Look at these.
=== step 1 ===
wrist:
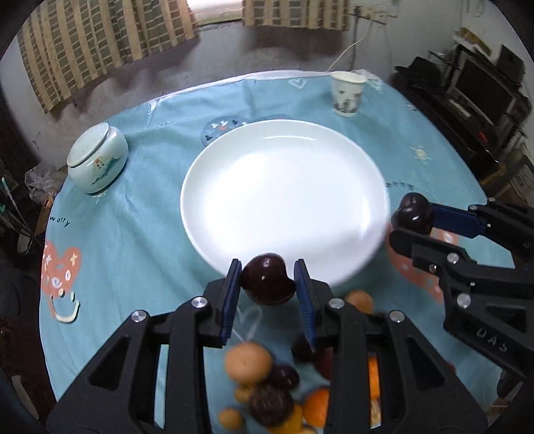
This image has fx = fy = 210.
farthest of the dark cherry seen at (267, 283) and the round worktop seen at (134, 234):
round worktop
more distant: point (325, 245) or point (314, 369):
point (325, 245)
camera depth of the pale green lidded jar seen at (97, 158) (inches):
9.5
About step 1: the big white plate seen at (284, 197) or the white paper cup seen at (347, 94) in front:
big white plate
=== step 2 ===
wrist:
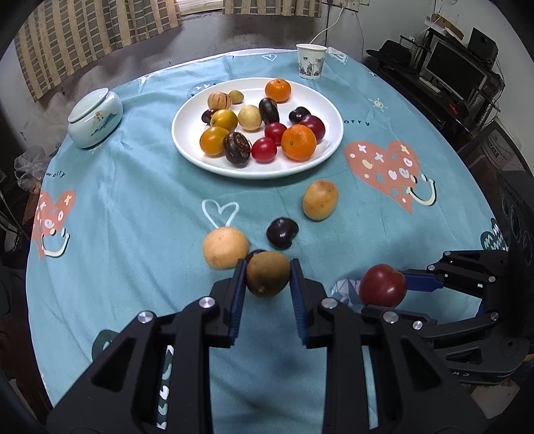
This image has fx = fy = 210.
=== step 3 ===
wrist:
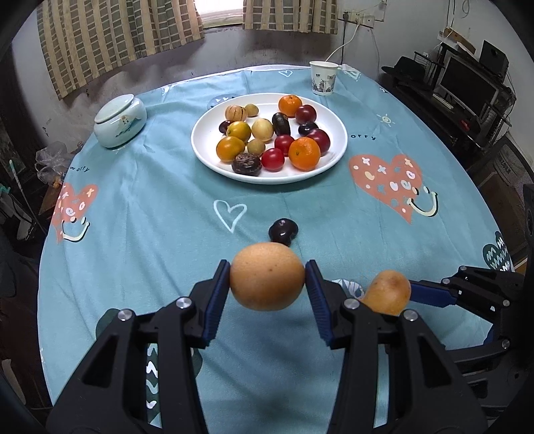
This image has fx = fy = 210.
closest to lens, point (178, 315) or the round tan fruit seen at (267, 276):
point (178, 315)
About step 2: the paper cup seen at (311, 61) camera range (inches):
14.1
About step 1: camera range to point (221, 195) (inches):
10.2
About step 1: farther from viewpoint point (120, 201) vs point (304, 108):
point (304, 108)
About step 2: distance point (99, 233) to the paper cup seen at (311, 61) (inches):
20.1
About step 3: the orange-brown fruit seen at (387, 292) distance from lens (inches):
4.3
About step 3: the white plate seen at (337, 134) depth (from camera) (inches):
12.3
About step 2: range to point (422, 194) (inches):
10.0
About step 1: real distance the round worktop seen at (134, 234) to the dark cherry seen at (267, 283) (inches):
8.8
